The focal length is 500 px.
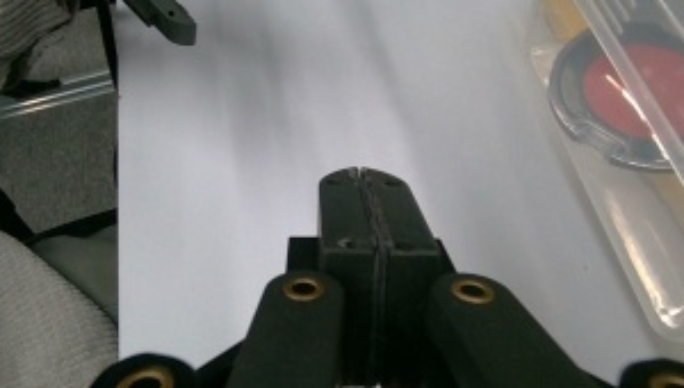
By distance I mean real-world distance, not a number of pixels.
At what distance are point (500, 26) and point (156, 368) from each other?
0.355 m

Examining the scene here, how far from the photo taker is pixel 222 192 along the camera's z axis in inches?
12.29

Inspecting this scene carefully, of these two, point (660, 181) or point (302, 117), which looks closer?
point (660, 181)

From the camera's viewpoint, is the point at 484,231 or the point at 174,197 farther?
the point at 174,197

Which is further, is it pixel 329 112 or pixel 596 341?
pixel 329 112

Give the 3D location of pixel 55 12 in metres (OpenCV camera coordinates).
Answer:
(-0.196, -0.124, 0.319)

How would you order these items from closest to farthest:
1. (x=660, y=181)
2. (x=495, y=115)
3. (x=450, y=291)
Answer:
(x=450, y=291)
(x=660, y=181)
(x=495, y=115)

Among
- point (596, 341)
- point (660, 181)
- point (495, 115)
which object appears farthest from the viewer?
point (495, 115)

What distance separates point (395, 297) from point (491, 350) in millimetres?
23

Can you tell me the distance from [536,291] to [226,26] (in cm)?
28.7

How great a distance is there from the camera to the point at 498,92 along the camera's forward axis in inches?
13.00

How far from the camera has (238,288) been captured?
0.283 m

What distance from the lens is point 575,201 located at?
29.1 cm

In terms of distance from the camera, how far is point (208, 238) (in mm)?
299

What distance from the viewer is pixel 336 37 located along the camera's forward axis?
364mm

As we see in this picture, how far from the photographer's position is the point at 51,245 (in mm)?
424

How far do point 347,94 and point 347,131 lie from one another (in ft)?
0.099

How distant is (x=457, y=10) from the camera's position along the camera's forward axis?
0.367 metres

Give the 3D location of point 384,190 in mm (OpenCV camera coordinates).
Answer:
(9, -1, 115)

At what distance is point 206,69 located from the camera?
36.0 centimetres

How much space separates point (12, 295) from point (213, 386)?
362 millimetres

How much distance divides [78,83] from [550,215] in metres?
1.184

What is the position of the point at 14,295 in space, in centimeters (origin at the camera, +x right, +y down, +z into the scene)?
(-23.9, 7.4, 34.6)
